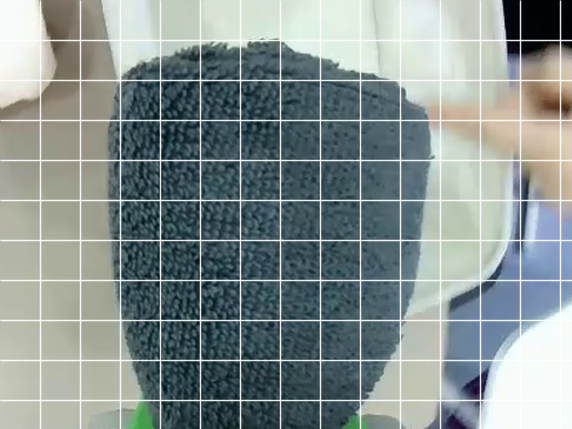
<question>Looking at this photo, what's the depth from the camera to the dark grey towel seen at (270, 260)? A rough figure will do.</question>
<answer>approx. 9cm</answer>
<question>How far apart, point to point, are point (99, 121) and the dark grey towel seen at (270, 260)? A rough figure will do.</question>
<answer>approx. 28cm</answer>
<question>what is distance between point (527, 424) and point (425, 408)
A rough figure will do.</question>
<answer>approx. 33cm</answer>
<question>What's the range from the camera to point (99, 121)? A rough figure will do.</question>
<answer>approx. 33cm</answer>
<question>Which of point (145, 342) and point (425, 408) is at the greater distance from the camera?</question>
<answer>point (425, 408)</answer>
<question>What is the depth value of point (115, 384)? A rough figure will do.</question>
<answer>approx. 39cm</answer>
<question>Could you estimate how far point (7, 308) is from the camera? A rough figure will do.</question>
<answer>approx. 33cm</answer>
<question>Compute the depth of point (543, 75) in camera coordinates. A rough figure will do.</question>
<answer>approx. 25cm</answer>
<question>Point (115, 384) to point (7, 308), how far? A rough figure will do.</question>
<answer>approx. 11cm</answer>
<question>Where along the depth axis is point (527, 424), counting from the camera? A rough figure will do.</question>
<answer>approx. 75cm</answer>
